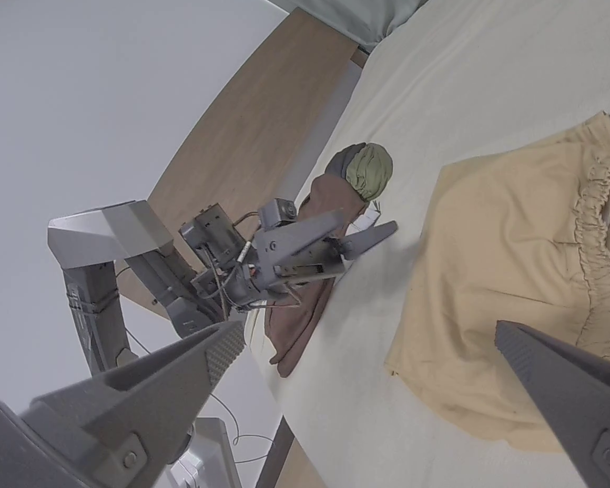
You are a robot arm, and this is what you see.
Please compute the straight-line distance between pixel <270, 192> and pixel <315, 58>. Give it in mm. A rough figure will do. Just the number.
694
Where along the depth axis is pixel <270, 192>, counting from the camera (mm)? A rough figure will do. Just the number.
1036
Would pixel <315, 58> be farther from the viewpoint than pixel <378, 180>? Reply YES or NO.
YES.
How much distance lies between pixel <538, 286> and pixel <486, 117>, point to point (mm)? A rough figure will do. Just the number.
250
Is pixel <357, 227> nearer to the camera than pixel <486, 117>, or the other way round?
pixel <486, 117>
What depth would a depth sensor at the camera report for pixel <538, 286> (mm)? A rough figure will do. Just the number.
156
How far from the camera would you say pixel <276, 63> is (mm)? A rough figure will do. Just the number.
1058
